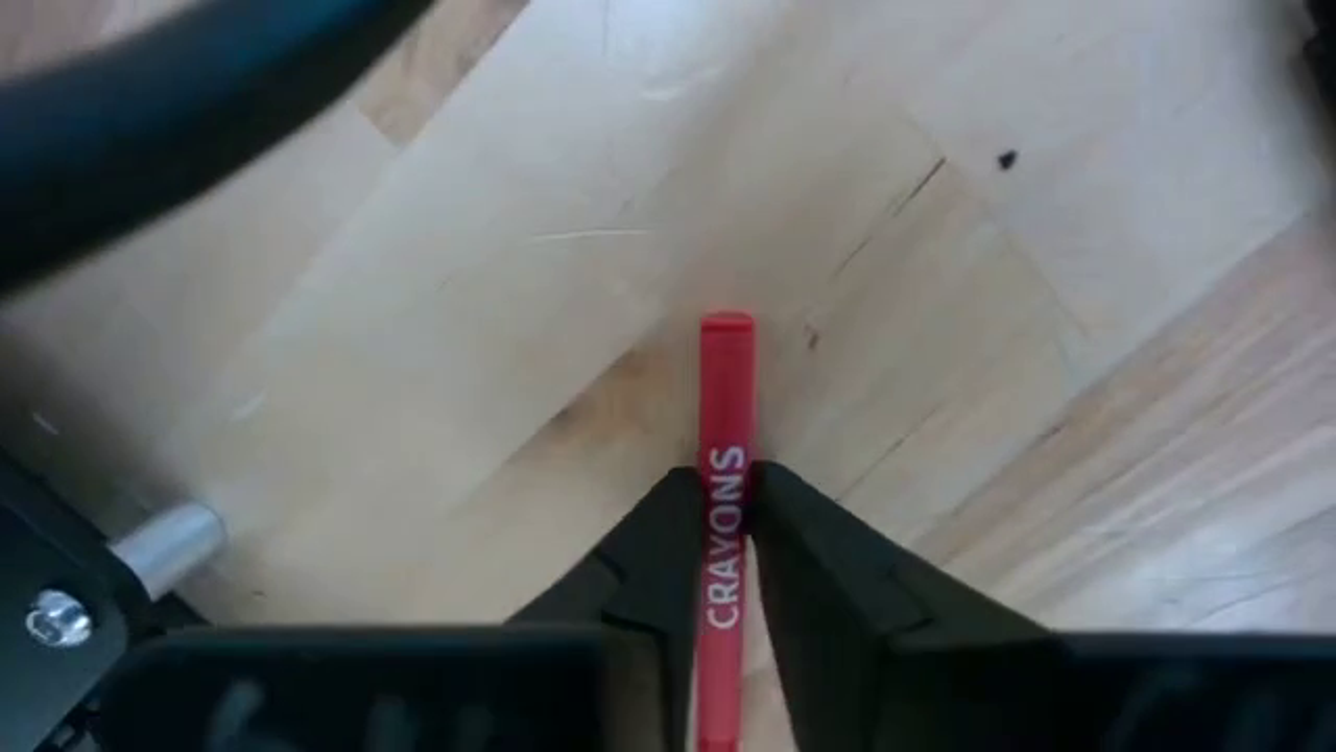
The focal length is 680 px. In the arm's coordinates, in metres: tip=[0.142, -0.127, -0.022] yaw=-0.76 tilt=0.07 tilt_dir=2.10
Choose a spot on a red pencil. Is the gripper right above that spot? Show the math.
Red pencil: at (725, 326)
Where the gripper would land: (735, 501)
Error right in the image ≈ -0.002 m
Error up in the image ≈ 0.031 m
Image right, in the arm's axes = (cos(yaw), sin(yaw)) = (cos(-0.76), sin(-0.76)) = (0.725, -0.689)
Image up, in the arm's axes = (-sin(yaw), cos(yaw)) = (0.689, 0.725)
Move = error right · image right + error up · image up = -0.002 · (0.725, -0.689) + 0.031 · (0.689, 0.725) = (0.020, 0.024) m
Target = tip + move = (0.142, -0.127) + (0.020, 0.024) = (0.162, -0.103) m
Length of the move = √(0.020² + 0.024²) = 0.031 m
Lined up (within 0.02 m)? 0.031 ≥ 0.02, so no
